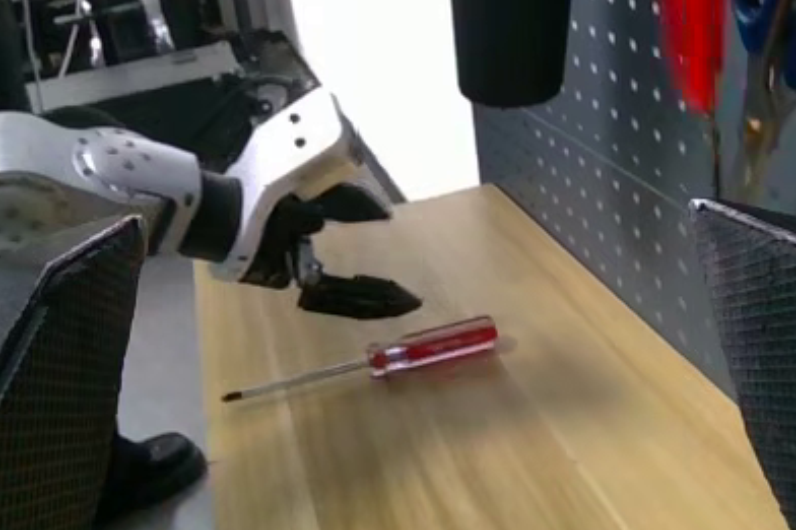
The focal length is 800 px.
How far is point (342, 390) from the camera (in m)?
0.529
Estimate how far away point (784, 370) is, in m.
0.082
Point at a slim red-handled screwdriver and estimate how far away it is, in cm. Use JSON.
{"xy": [468, 338], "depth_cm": 54.0}
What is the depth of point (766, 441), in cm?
8.7
